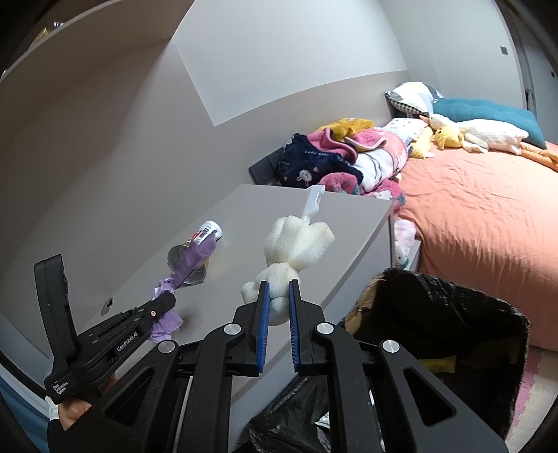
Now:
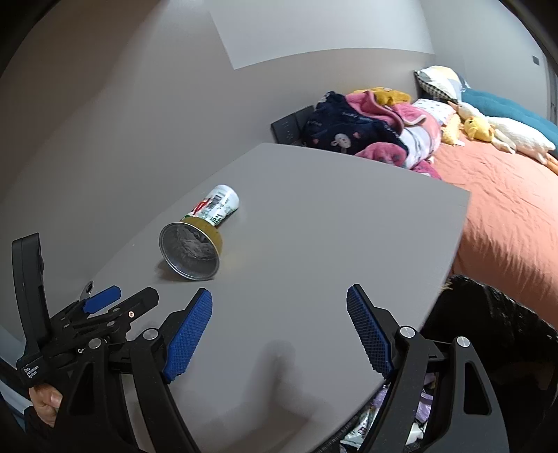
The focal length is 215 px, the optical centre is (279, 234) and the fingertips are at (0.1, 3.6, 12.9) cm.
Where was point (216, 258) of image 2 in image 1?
[204, 270]
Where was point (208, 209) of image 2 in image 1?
[199, 238]
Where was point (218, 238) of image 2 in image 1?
[205, 254]
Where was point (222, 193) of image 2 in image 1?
[209, 226]
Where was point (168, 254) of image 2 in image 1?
[174, 269]
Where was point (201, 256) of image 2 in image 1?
[196, 269]
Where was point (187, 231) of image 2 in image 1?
[185, 252]
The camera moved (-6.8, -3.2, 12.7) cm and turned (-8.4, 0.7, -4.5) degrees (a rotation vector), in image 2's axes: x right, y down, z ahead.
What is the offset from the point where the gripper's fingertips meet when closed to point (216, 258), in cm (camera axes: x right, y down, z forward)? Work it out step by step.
Match in image 1: (204, 270)
Lens distortion: small
Without the rotation = (204, 270) rotated by (8.4, -0.7, 4.5) degrees = (201, 232)
Parallax in y = 232 − 258 = -26 px
Pixels from centre = 232 − 234 = -2 px
Depth = (focal length × move down − pixels from centre × move ahead) / parallax = (215 × (-3.2) − (-2) × 12.7) / (-26) = (-688 − (-25.4)) / (-26) = -662.6 / (-26) = 25.5 cm
Right of the camera ≈ -7.8 cm
Down from the camera ≈ 3.1 cm
From the fingertips = (right, down, depth) − fingertips = (-7.8, 3.1, 25.5) − (0.1, 3.6, 12.9) = (-7.9, -0.5, 12.6) cm
Between the fingers? no
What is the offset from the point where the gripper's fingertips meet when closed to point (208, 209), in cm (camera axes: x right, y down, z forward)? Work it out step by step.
Match in image 1: (199, 238)
Lens distortion: too large to triangulate
Depth by eye ≈ 30.3 cm
Right of the camera ≈ -10.6 cm
Down from the camera ≈ -3.7 cm
From the fingertips = (right, down, depth) − fingertips = (-10.6, -3.7, 30.3) − (0.1, 3.6, 12.9) = (-10.7, -7.3, 17.4) cm
Between the fingers? no
